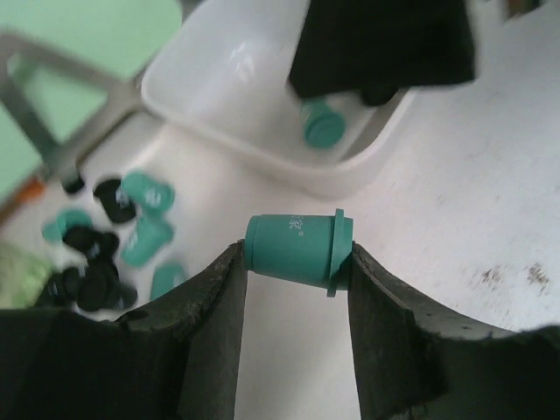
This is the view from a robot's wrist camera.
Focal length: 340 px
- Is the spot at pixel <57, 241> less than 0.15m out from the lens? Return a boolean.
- false
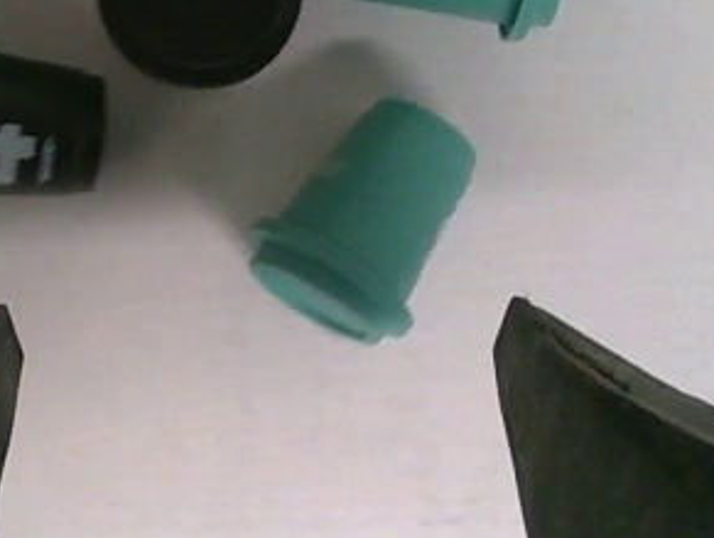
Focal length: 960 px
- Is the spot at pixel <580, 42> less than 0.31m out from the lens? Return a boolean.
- true
